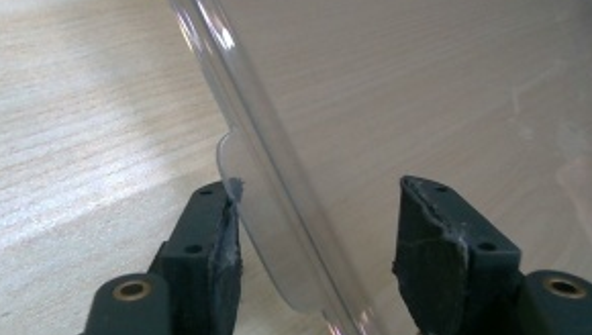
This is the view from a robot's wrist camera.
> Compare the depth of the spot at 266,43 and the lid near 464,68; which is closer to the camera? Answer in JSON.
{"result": "spot at 266,43"}
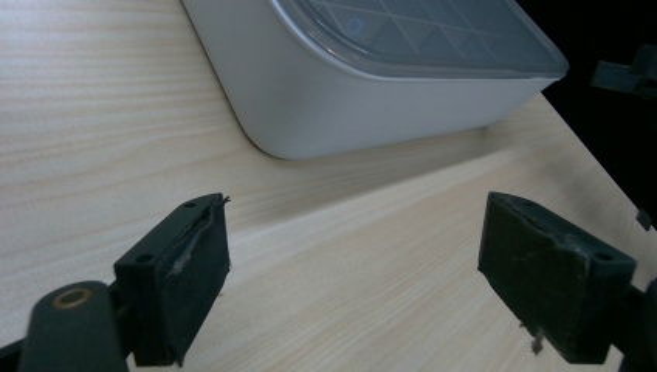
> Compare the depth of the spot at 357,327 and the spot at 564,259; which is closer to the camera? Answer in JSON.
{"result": "spot at 564,259"}
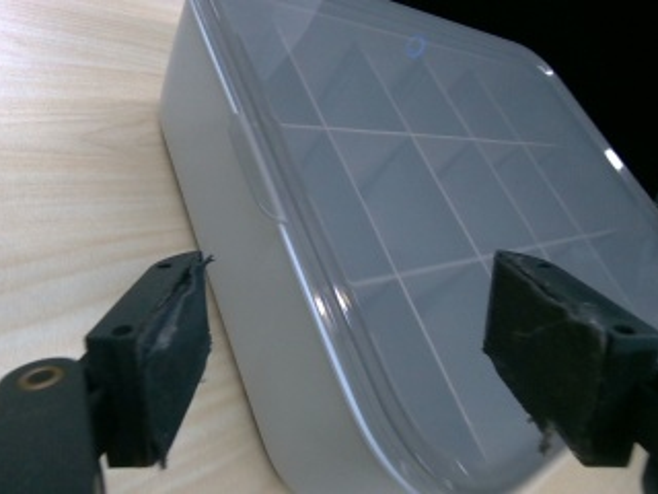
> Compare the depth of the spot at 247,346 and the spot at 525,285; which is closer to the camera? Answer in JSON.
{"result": "spot at 525,285"}
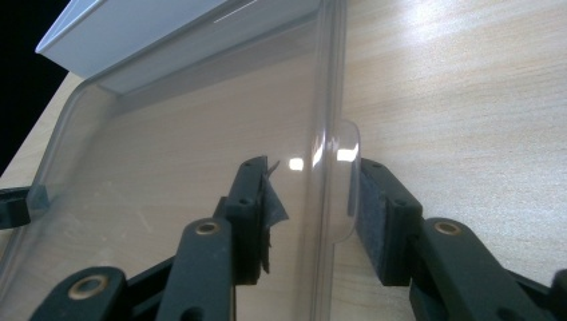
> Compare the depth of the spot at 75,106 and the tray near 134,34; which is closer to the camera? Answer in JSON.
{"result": "tray near 134,34"}
